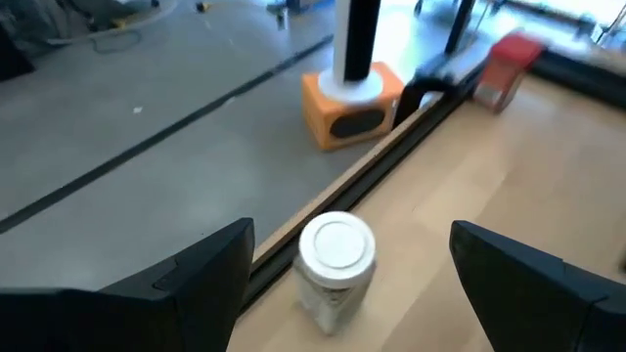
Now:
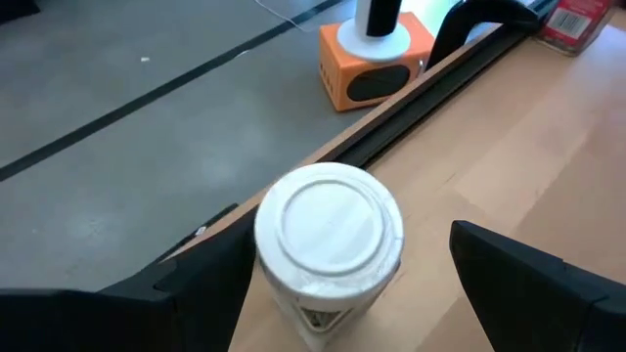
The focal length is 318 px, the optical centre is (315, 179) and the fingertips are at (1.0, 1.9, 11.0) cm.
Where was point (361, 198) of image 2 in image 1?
[352, 230]
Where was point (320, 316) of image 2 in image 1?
[333, 295]
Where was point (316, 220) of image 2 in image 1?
[330, 242]
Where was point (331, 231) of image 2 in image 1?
[338, 247]
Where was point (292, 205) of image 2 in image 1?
[318, 236]
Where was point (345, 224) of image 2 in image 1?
[345, 243]
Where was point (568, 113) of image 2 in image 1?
[493, 159]
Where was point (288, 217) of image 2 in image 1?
[316, 242]
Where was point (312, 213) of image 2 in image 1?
[328, 239]
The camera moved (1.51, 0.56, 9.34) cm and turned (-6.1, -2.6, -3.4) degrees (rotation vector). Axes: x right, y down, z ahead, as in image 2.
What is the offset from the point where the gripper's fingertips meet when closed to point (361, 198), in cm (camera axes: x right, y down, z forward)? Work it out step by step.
In image 1: (352, 230)
Lens distortion: small
Corrected for the turn = (352, 230) rotated by (6.1, 2.6, 3.4) degrees = (364, 198)
Shift in x = 364 - 361 = 3 px, too small to triangulate
Depth by eye ≈ 9.8 cm
Right of the camera = (x - centre x) * depth / focal length = (361 - 315) * 9.8 / 318 = 1.4 cm
Down from the camera = (y - centre y) * depth / focal length = (198 - 179) * 9.8 / 318 = 0.6 cm
From the fingertips = (right, down, depth) - fingertips = (1.4, 0.6, 9.8) - (1.0, 1.9, 11.0) = (0.4, -1.3, -1.2) cm
If I closed now, would that point be between the fingertips? maybe
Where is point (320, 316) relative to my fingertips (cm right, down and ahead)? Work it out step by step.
In image 1: (333, 295)
Lens distortion: small
Corrected for the turn = (333, 295) rotated by (6.1, 2.6, 3.4) degrees = (341, 259)
Shift in y = 259 - 316 = -57 px
Pixels from centre = 259 - 179 = 80 px
Depth = (focal length * move down - pixels from centre * move ahead) / shift = (318 * 0.56 - 80 * 9.34) / (-57) = (178.08 - 747.2) / (-57) = -569.12 / (-57) = 10.0 cm
Right of the camera = (x - centre x) * depth / focal length = (320 - 315) * 10.0 / 318 = 0.2 cm
Down from the camera = (y - centre y) * depth / focal length = (316 - 179) * 10.0 / 318 = 4.3 cm
From the fingertips = (right, down, depth) - fingertips = (0.2, 4.3, 10.0) - (1.0, 1.9, 11.0) = (-0.8, 2.4, -1.0) cm
If I closed now, would that point be between the fingertips? no
